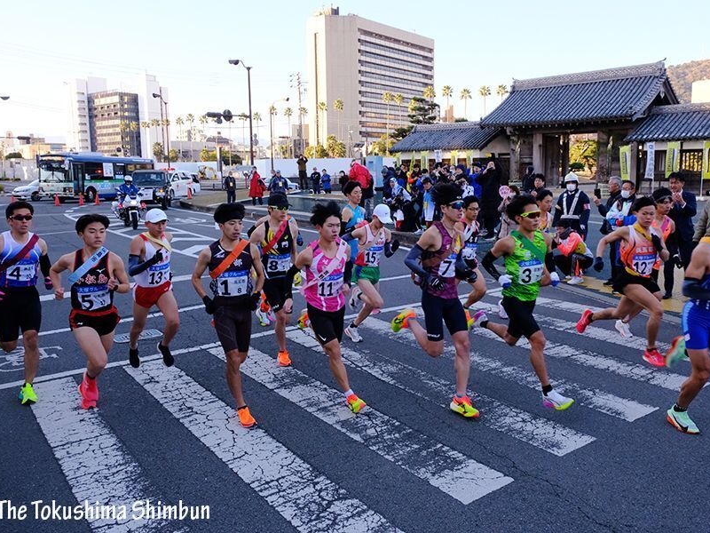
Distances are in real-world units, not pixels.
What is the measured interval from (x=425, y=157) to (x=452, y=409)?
37.6 meters

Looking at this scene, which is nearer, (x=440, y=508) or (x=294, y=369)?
(x=440, y=508)

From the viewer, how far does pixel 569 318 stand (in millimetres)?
9081

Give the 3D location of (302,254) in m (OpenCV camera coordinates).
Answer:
(-0.52, -0.12, 5.84)

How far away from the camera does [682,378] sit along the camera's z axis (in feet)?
21.0

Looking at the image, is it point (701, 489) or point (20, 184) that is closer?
point (701, 489)

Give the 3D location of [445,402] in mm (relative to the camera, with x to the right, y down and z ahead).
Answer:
(905, 1368, 5939)

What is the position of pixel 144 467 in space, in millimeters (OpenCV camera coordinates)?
(-1671, 1594, 4743)

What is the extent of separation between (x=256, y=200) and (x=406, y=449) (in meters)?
30.5

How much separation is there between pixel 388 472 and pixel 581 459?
155 cm

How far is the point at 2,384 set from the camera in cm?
676

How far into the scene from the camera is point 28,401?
20.1ft

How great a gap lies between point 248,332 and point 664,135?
2910 centimetres

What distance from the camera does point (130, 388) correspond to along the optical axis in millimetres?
6538

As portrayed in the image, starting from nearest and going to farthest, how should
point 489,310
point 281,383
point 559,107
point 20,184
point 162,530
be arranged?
1. point 162,530
2. point 281,383
3. point 489,310
4. point 559,107
5. point 20,184

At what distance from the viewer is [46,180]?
4016cm

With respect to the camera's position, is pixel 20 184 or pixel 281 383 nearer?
pixel 281 383

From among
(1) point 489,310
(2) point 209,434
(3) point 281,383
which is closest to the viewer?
(2) point 209,434

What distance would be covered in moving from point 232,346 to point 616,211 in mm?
8045

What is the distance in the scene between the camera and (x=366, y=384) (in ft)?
21.4

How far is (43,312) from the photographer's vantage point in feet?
34.0

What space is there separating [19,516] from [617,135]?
110 feet

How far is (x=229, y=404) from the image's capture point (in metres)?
6.04
